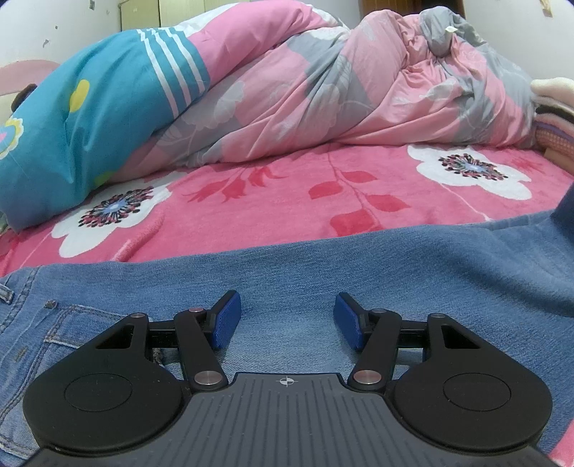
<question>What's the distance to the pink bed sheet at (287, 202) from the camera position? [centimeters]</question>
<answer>30.4 centimeters</answer>
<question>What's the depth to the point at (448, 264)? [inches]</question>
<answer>6.1 inches</answer>
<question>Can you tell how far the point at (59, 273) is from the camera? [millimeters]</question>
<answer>157 millimeters</answer>
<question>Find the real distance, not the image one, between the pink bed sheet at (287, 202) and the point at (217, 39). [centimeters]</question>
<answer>31.1 centimeters</answer>
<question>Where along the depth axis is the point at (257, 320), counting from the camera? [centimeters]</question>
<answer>14.1 centimeters</answer>
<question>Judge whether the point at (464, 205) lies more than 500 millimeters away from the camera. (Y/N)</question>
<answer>N</answer>
